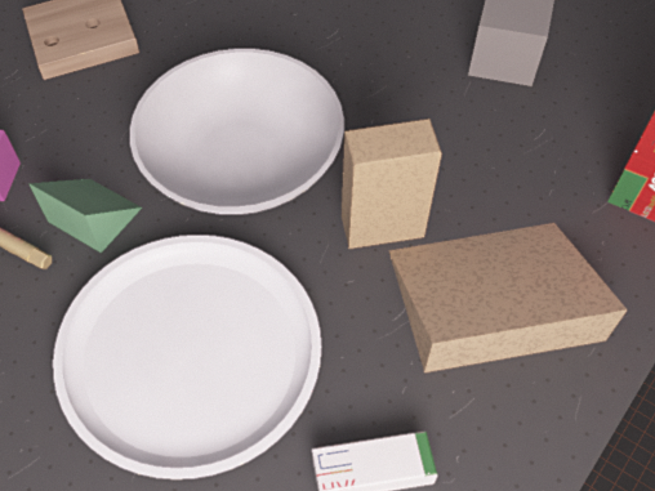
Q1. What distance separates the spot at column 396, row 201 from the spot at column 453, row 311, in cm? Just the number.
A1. 7

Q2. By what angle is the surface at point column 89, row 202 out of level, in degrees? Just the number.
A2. 44

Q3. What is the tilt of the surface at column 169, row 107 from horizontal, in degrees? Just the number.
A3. 48

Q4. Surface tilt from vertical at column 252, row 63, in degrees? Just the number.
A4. 30

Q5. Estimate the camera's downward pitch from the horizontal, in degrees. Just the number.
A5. 56

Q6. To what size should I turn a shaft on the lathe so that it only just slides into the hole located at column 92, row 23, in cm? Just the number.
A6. 1

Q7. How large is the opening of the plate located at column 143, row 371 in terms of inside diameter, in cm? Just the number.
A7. 13

